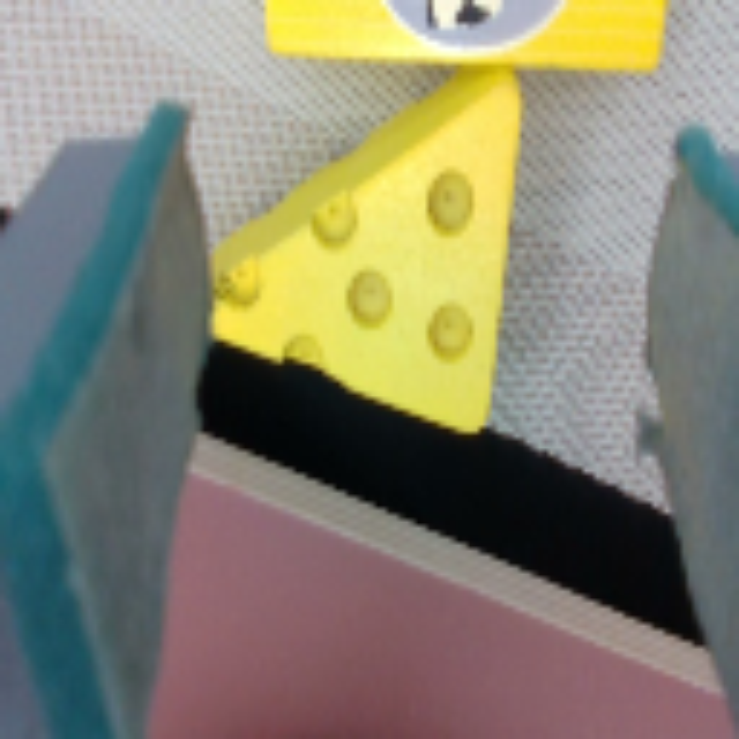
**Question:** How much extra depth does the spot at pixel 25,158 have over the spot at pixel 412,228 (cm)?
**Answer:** 2.4 cm

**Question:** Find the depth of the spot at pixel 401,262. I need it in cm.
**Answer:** 13.8 cm

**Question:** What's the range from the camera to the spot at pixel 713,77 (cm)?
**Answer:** 15.7 cm

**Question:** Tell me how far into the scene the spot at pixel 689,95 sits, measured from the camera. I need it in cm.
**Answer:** 15.8 cm

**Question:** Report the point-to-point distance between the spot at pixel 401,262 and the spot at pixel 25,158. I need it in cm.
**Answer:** 8.9 cm

